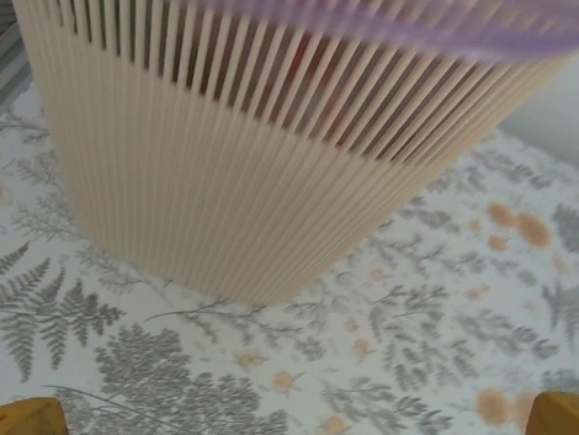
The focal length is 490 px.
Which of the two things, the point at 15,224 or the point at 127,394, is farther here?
the point at 15,224

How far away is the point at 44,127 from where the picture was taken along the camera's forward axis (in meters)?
0.381

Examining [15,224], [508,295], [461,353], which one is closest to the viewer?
[15,224]

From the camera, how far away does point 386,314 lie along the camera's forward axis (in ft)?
1.290

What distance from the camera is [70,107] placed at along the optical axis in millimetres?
223

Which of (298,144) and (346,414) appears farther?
(346,414)

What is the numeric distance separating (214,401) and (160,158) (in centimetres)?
17.6

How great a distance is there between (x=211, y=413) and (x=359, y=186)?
19.1cm

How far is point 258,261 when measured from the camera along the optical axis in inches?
11.52

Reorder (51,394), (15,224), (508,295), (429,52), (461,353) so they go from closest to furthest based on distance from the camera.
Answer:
(429,52) < (51,394) < (15,224) < (461,353) < (508,295)

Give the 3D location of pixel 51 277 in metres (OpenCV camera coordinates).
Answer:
(-0.161, 0.041, 0.323)

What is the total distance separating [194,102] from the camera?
0.185 m

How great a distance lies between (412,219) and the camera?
0.454 m

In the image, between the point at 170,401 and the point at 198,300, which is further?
the point at 198,300

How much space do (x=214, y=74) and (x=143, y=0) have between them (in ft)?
0.103

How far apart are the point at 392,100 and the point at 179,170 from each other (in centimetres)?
10.7

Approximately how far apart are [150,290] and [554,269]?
0.392 m

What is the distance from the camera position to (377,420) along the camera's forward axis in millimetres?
346

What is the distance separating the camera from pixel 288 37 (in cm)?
14.8

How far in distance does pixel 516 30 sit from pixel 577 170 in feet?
1.731

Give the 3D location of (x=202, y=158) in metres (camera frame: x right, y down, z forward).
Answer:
(-0.038, -0.026, 0.212)

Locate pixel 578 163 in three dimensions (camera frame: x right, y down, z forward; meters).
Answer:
(0.378, -0.071, 0.635)

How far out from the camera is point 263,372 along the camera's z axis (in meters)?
0.337
